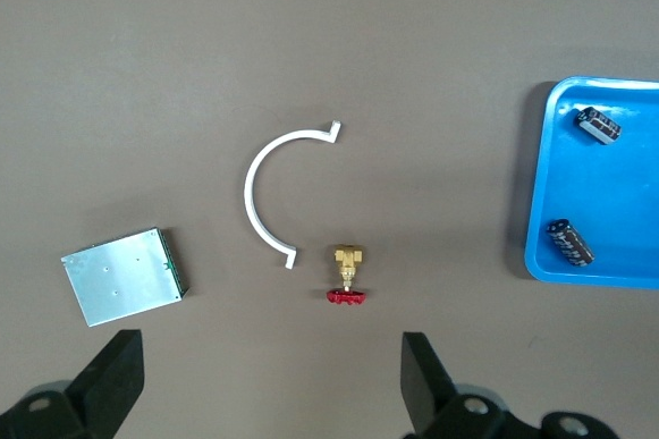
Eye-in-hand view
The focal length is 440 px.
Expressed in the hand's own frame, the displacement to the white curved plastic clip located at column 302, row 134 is 1 cm to the right, 10 cm up and 40 cm forward.
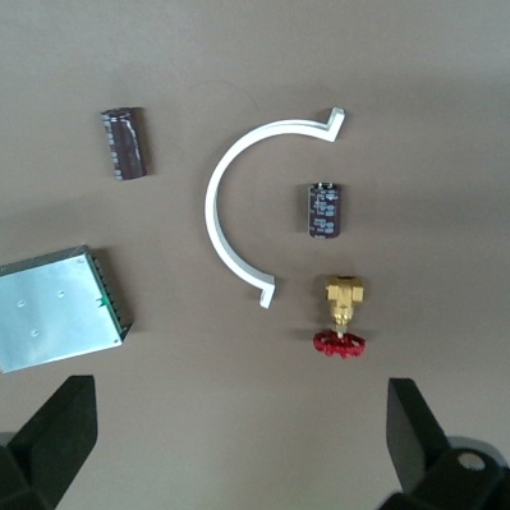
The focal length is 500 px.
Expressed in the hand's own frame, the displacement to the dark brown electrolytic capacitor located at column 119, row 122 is 12 cm to the left, 12 cm up and 28 cm forward.
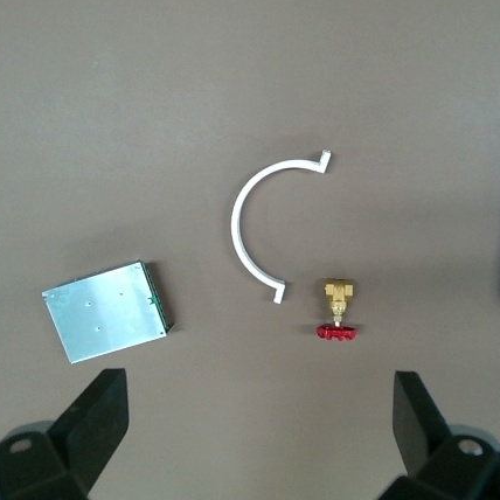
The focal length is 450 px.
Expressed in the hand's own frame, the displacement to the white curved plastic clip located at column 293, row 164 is 2 cm to the right, 10 cm up and 39 cm forward.
